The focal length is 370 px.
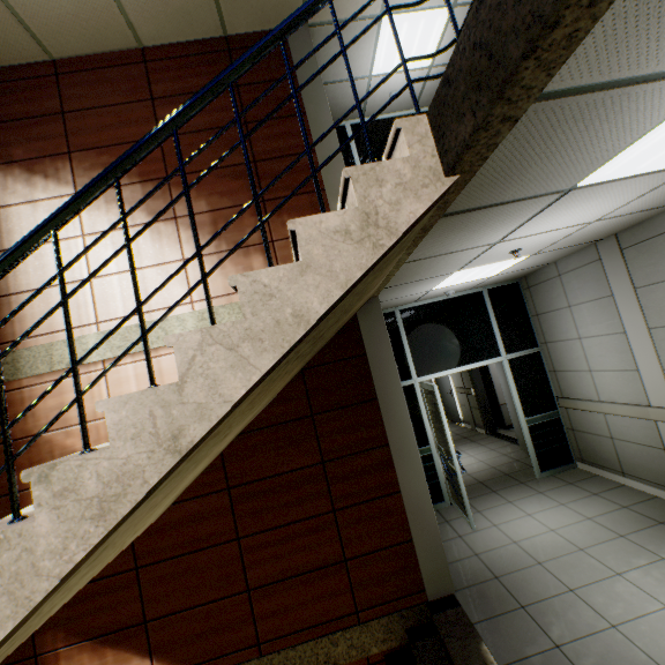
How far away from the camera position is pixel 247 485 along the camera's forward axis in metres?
3.94

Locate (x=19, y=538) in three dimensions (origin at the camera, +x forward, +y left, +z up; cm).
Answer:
(131, 105, -69)

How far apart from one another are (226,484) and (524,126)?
12.9 feet

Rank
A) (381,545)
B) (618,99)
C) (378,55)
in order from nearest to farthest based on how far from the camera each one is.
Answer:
(618,99), (381,545), (378,55)

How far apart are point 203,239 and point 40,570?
3465 millimetres

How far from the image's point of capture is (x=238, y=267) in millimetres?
4184

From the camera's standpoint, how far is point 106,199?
165 inches

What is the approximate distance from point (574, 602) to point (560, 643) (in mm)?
518

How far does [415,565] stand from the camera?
12.9 ft

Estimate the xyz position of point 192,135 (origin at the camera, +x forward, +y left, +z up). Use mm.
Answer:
(4326, 1640, 2318)

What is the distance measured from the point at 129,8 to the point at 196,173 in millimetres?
1791

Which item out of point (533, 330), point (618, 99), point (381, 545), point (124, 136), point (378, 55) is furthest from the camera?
point (533, 330)

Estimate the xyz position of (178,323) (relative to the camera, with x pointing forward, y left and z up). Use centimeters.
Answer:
(406, 166, 10)

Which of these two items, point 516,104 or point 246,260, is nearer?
point 516,104

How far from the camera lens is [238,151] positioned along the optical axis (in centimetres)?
433

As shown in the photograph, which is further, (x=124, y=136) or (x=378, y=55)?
(x=378, y=55)

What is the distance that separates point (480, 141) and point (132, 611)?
16.0ft

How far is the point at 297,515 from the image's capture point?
3.93 meters

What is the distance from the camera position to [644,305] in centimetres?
414

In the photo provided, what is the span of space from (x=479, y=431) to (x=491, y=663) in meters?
7.25

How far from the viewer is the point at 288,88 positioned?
4.45 metres

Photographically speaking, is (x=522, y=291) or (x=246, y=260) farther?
(x=522, y=291)

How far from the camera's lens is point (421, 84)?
6.02m
